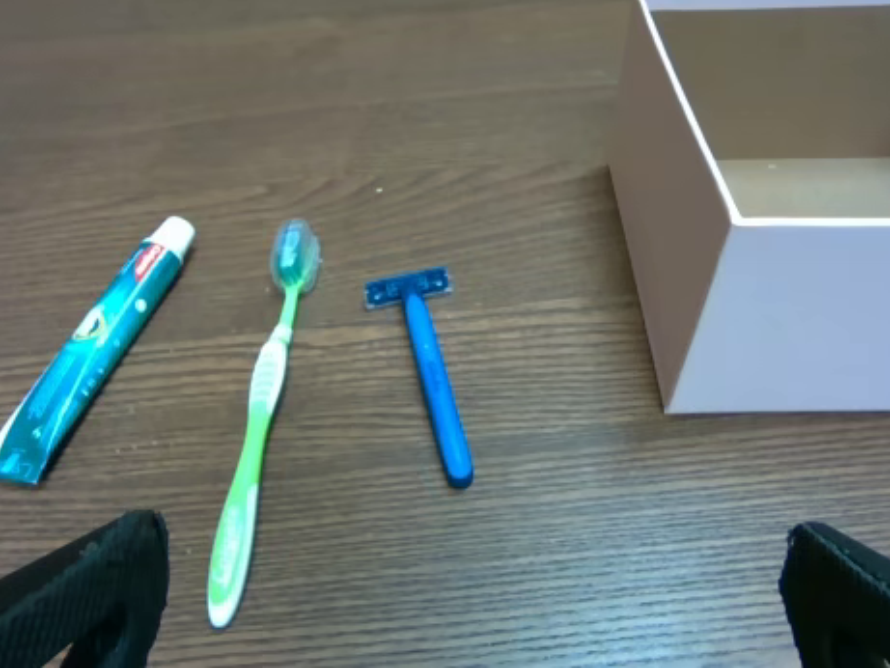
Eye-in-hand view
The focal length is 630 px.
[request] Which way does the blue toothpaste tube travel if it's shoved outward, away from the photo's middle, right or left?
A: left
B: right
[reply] A: left
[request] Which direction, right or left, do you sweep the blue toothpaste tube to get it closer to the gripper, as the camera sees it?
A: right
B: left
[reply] A: right
